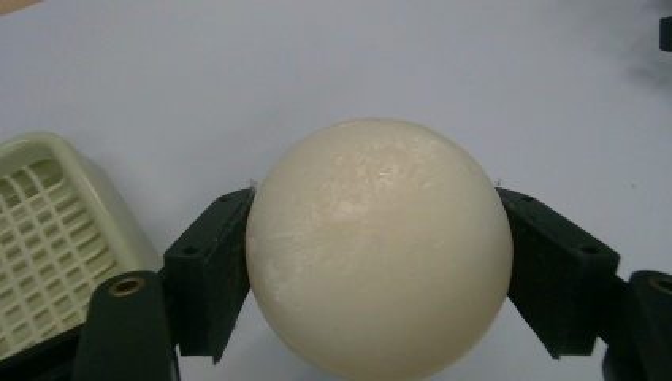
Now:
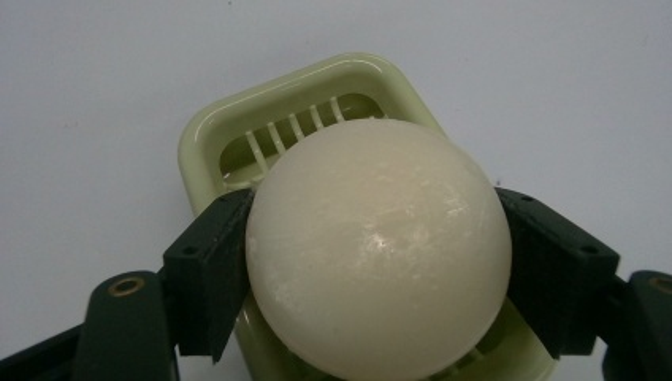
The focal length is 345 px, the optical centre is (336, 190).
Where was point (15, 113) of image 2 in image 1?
out of view
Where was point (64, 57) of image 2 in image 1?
out of view
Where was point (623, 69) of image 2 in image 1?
[277, 98]
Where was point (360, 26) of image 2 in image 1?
[82, 108]
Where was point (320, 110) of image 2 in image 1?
[12, 180]
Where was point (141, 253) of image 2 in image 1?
out of view
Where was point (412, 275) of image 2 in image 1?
moved
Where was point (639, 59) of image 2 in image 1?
[289, 89]
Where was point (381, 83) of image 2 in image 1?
[47, 152]
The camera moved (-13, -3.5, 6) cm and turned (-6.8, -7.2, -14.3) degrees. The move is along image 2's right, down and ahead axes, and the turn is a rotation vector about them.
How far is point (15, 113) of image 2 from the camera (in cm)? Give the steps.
Same point in image 1: out of view, so can't triangulate
Estimated depth: about 15.5 cm
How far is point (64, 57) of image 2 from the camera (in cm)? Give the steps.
Same point in image 1: out of view, so can't triangulate
Estimated depth: about 16.7 cm
